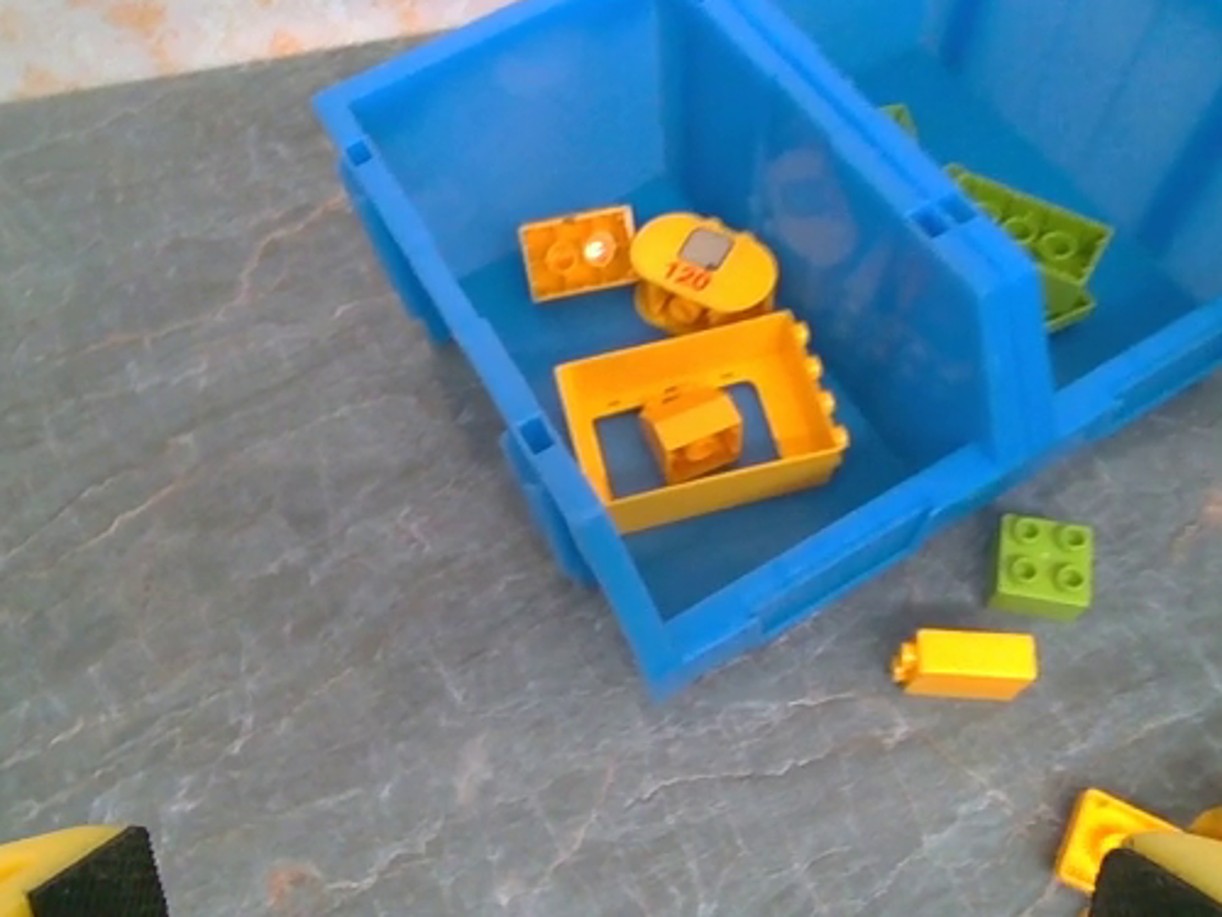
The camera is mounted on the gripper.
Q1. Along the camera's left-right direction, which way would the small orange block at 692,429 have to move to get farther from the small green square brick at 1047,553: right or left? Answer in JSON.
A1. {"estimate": "left"}

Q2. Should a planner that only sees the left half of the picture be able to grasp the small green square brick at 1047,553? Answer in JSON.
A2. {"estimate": "no"}

